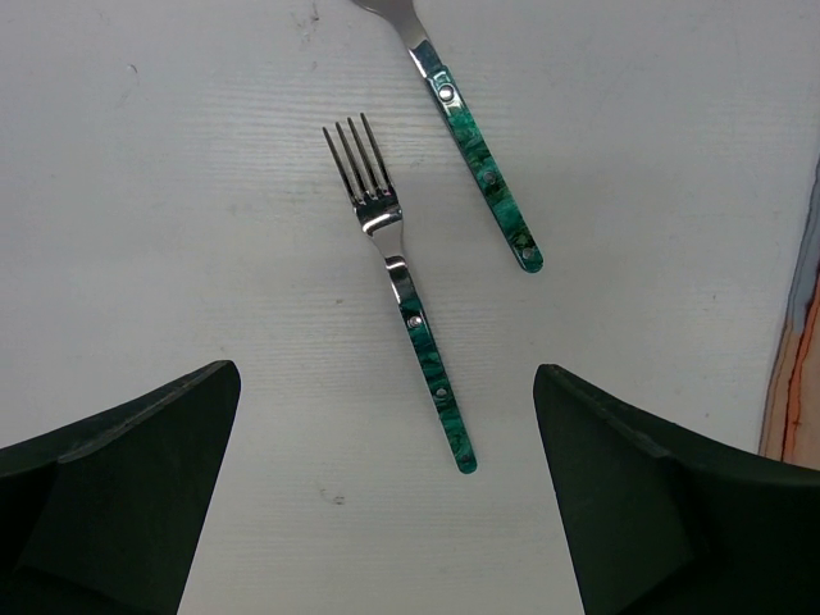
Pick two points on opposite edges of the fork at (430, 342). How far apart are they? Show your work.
Real size ~ 17.6 cm
Opposite edges: (365, 177), (476, 460)
Size in pixels = sqrt((476 - 365)**2 + (460 - 177)**2) = 304 px
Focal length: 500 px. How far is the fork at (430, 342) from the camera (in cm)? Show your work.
Distance = focal length * real size / size in pixels = 500 * 17.6 / 304 = 28.9 cm
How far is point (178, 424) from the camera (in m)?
0.11
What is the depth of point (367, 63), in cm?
24.9
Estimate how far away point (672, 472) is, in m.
0.07
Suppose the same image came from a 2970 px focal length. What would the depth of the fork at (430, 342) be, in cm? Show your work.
Distance = focal length * real size / size in pixels = 2970 * 17.6 / 304 = 171.9 cm
